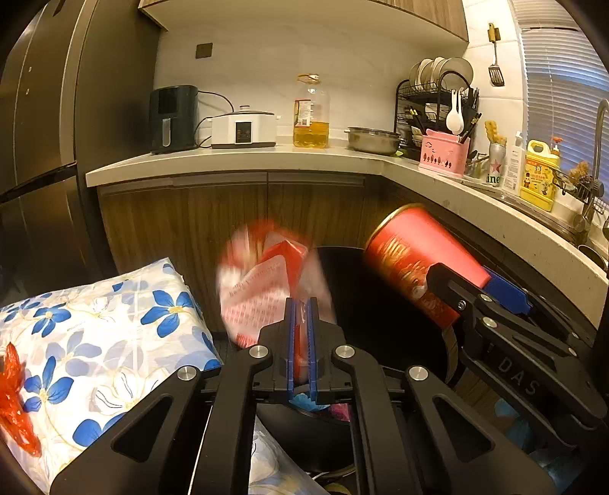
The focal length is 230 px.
Checking: how far is the surface at (389, 230) from the surface at (356, 263)? Reply in plain English.

The Euclidean distance from the surface at (389, 230) to the surface at (356, 263) measures 6 inches.

farther from camera: the surface at (375, 90) or the surface at (204, 304)? Reply in plain English.

Checking the surface at (375, 90) against the surface at (204, 304), the farther from the camera turns out to be the surface at (375, 90).

If you measured from the camera, would the surface at (356, 263) or the surface at (389, 230) be closer? Reply in plain English.

Between the surface at (356, 263) and the surface at (389, 230), the one more in the foreground is the surface at (389, 230).

Between the surface at (300, 318) and the surface at (139, 161), which is further from where the shot was taken? Reply in plain English.

Between the surface at (139, 161) and the surface at (300, 318), the more distant from the lens is the surface at (139, 161).

From this vantage point, how far off is the surface at (421, 115)? Reply in plain English.

From the look of it, the surface at (421, 115) is 37 inches from the camera.

how far is the surface at (375, 90) from the surface at (204, 304) in real life
Reply in plain English.

A string stretched from the surface at (204, 304) to the surface at (375, 90) would measure 53 inches.

how far between the surface at (139, 161) and the surface at (300, 318)
Reply in plain English.

Measured point to point, the surface at (139, 161) and the surface at (300, 318) are 31 inches apart.

